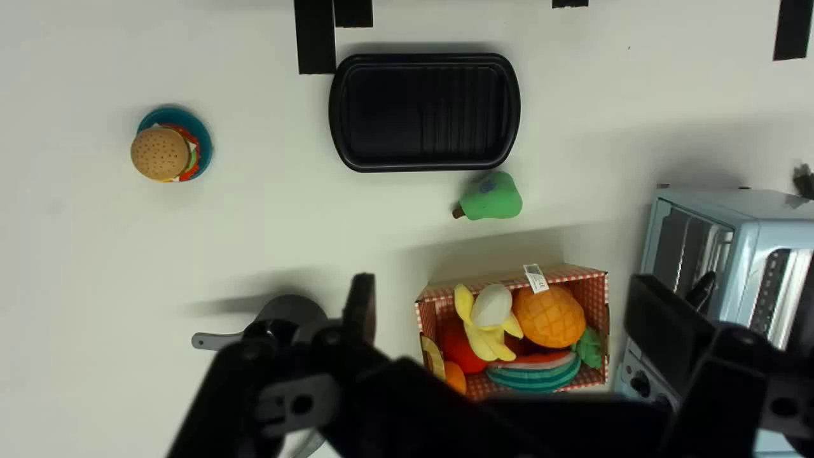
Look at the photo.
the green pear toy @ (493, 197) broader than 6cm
Yes
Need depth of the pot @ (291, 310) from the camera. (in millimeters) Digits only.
656
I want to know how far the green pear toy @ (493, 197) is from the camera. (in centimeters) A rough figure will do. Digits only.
64
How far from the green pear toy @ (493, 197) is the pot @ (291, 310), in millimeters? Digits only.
322
